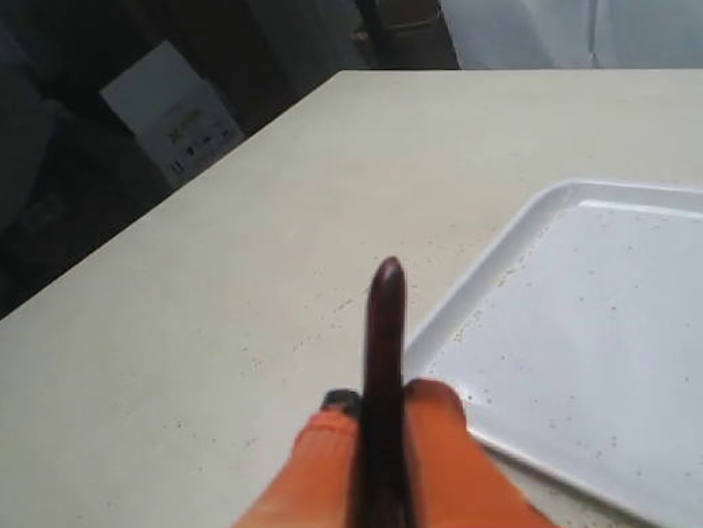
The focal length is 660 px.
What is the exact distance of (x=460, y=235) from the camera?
0.442 m

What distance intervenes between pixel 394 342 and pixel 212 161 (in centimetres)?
143.0

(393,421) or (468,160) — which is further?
(468,160)

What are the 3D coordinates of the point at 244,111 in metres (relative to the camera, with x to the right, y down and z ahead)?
(-0.263, -0.378, 1.659)

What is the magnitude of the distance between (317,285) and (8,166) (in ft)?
3.931

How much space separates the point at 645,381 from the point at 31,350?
0.496 metres

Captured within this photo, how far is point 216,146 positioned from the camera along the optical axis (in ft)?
4.875

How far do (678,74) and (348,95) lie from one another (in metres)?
0.360

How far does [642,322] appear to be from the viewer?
319mm

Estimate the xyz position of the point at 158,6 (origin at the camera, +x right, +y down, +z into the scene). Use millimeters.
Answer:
(-437, -586, 1537)

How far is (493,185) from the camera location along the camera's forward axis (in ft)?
1.556

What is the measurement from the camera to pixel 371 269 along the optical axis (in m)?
0.456

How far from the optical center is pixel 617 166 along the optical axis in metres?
0.429

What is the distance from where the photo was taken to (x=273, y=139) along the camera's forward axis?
73.6 centimetres

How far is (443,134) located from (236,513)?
0.358m

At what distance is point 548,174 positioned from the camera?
0.455 metres

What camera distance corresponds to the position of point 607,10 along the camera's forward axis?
0.655 m

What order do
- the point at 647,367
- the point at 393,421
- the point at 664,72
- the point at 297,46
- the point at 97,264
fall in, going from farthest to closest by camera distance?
the point at 297,46 > the point at 97,264 > the point at 664,72 > the point at 647,367 > the point at 393,421

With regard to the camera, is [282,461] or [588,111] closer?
[282,461]

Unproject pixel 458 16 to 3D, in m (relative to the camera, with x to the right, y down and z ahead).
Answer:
(0.126, -0.291, 0.781)

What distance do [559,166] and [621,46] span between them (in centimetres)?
29.2

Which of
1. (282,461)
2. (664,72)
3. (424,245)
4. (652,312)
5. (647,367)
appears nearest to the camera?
(647,367)

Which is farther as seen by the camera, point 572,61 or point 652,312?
point 572,61
